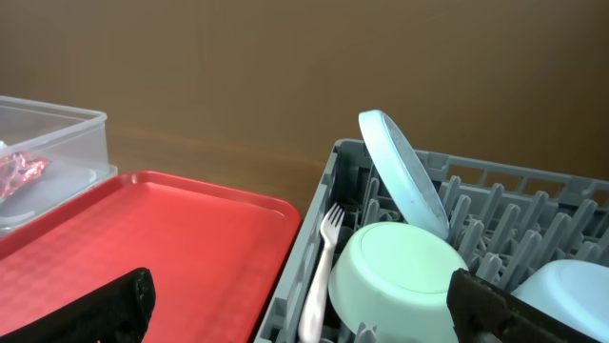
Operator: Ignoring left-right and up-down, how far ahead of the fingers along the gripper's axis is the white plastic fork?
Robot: 10.3 cm
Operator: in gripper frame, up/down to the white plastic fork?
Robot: 13.7 cm down
